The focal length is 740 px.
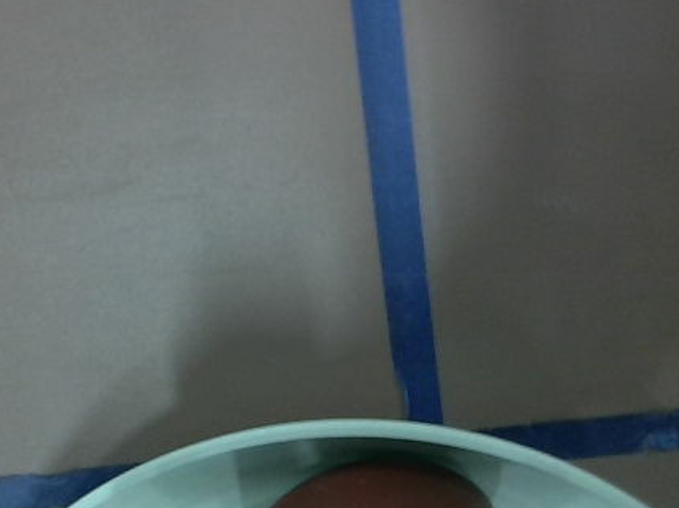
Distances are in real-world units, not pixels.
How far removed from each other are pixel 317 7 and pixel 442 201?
0.159 feet

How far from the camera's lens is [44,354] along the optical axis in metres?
0.171

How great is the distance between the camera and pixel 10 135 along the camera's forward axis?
0.163 meters

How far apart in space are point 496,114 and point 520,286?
38 mm

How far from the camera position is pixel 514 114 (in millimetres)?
161

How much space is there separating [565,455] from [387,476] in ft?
0.158

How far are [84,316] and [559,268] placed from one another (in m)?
0.108

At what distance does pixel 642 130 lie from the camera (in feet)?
0.531

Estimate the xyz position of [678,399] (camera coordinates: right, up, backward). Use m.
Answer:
(0.077, -0.033, -0.172)

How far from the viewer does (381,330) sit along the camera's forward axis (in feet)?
0.556

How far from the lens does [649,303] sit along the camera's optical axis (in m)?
0.168

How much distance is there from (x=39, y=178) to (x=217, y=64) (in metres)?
0.047

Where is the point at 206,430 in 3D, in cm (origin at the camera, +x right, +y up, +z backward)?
(-3.2, -4.2, -17.4)

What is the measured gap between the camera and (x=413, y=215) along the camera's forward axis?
0.165 meters

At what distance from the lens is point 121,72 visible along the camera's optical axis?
160mm

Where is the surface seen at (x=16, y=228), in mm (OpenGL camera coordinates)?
(-73, 6, -166)

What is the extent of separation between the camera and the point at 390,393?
17.2 centimetres

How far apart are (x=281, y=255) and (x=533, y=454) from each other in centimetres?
6.7
